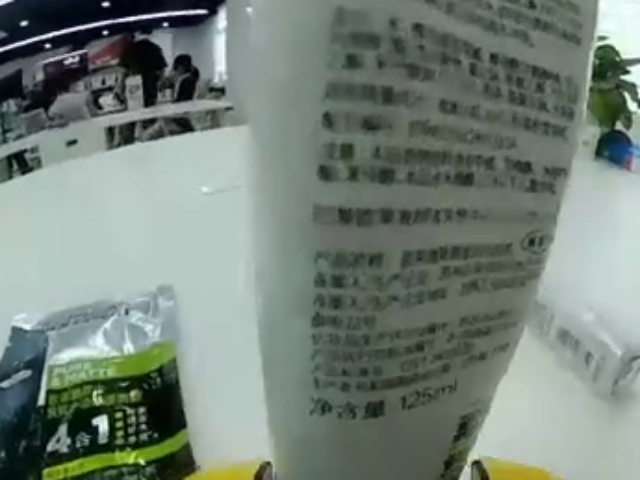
Prompt: distance camera point (247, 275)
A rough figure will do. Don't use digits.
Response: ten inches

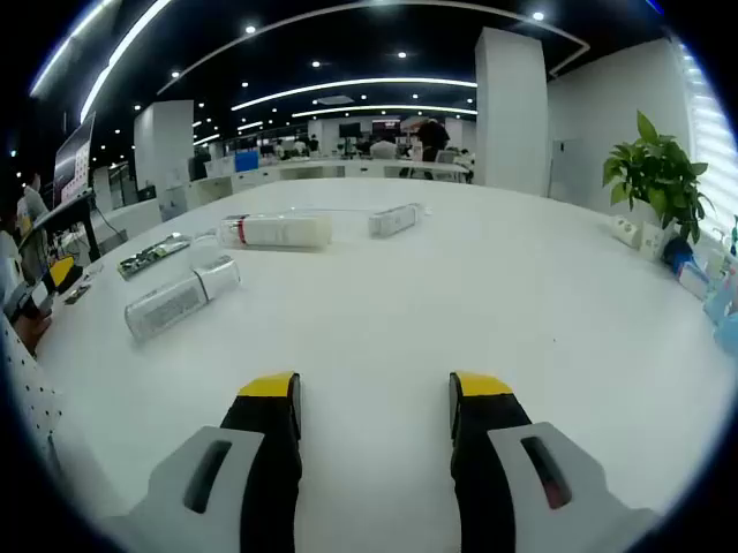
Prompt: distance camera point (563, 273)
A rough figure will do. Don't use digits.
Response: ten inches

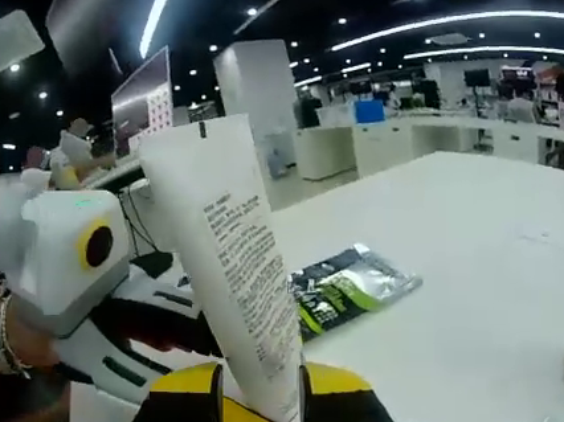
Prompt: distance camera point (366, 401)
A rough figure will do. Don't use digits.
Response: three inches

